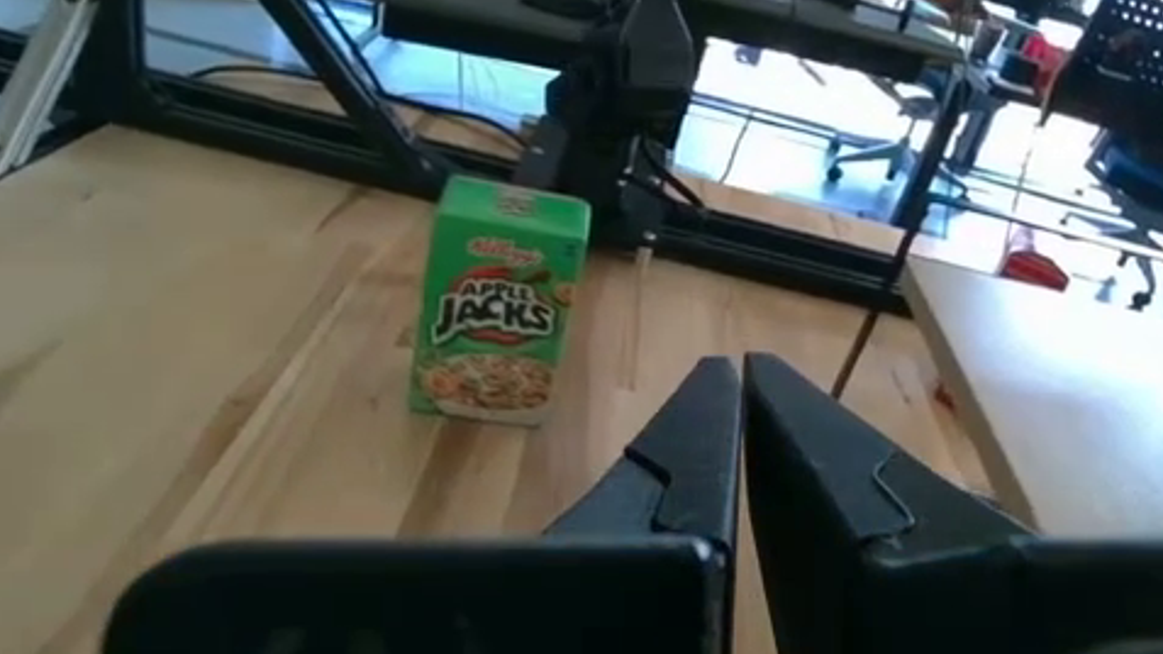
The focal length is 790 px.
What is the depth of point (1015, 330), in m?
0.357
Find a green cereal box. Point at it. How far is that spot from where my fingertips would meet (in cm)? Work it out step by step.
Where the fingertips would meet: at (749, 382), depth ≈ 10.9 cm
Green cereal box: at (508, 237), depth ≈ 37.7 cm
Ahead = object depth - fingertip depth = 37.7 - 10.9 = 26.8 cm
Right of the fingertips ≈ -8.9 cm
Down from the fingertips ≈ -2.3 cm
Distance = √(ahead² + right² + down²) = √(26.8² + (-8.9)² + (-2.3)²) = 28.3 cm
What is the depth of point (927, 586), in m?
0.047
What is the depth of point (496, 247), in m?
0.379
